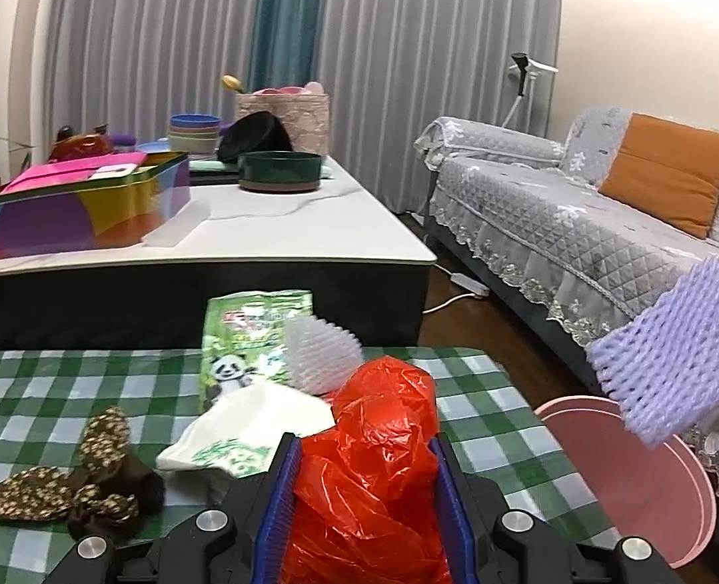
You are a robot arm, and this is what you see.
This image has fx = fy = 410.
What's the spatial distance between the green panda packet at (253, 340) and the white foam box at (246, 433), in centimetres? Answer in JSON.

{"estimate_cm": 12.9}

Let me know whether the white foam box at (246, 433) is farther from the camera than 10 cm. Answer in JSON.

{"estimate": true}

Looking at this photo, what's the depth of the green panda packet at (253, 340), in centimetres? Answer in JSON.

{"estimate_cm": 35.3}

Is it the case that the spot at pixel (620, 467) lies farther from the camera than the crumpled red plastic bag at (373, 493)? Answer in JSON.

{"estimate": true}

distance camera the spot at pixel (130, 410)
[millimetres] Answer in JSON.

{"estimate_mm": 306}

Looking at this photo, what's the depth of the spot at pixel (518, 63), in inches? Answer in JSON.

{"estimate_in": 75.6}

